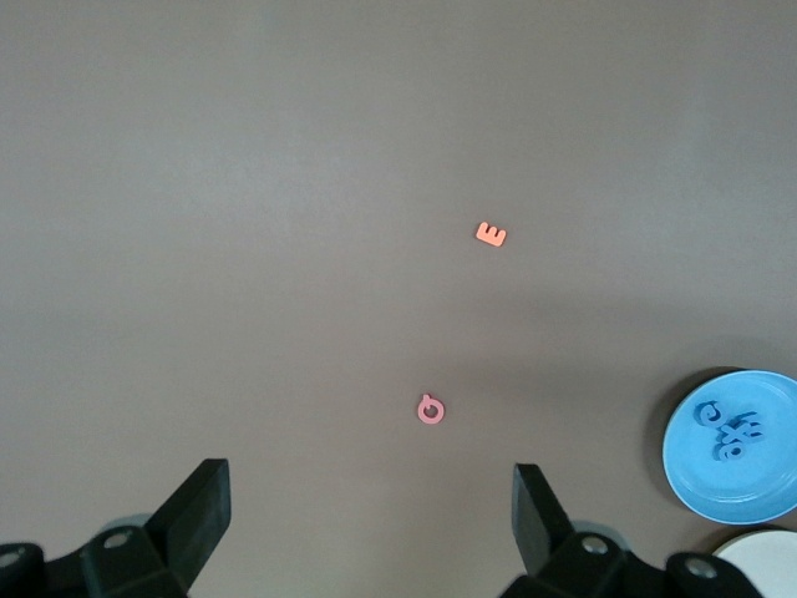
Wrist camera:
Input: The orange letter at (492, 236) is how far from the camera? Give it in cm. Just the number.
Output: 57.6
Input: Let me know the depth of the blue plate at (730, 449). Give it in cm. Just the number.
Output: 59.5
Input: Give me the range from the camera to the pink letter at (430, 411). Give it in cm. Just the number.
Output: 61.3
